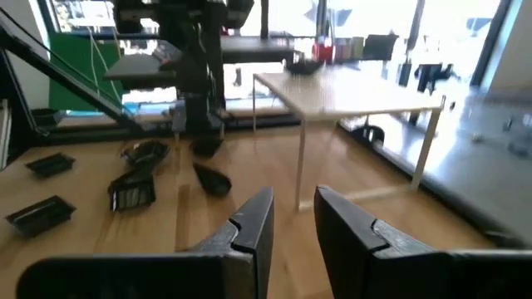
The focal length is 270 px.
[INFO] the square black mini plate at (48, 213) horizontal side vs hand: left
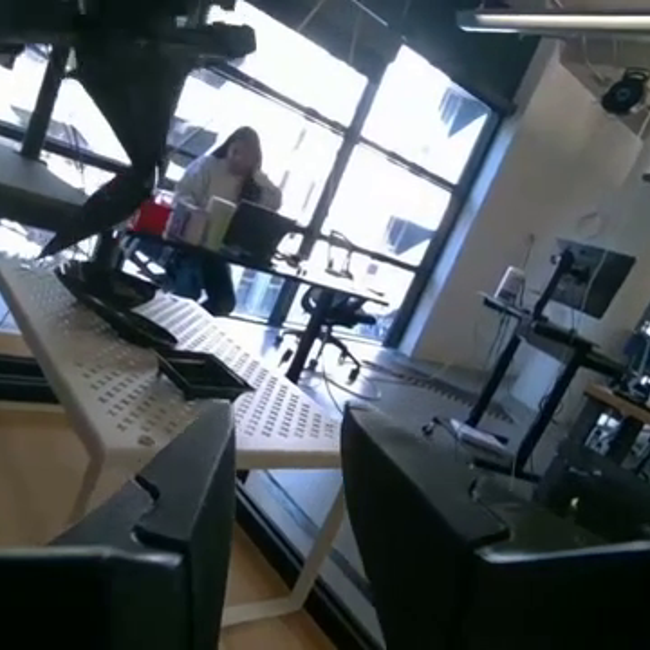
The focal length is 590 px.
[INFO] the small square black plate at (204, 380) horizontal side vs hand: left
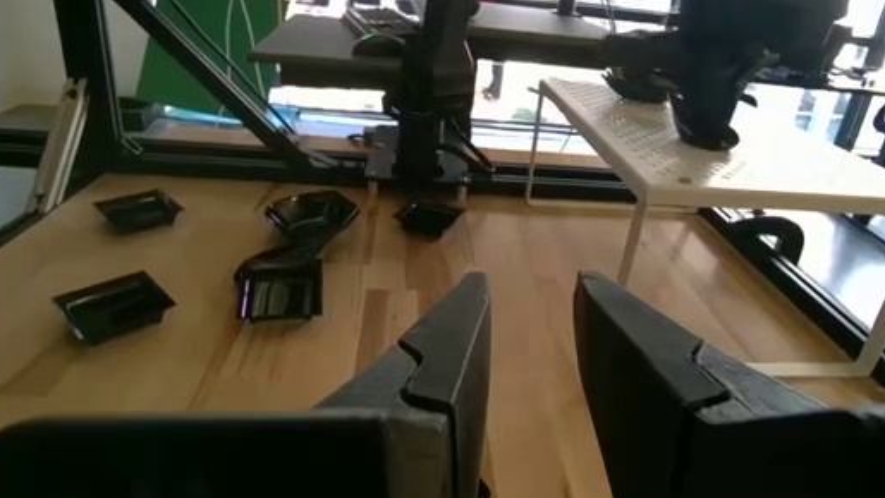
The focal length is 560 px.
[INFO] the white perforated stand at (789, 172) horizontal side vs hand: right
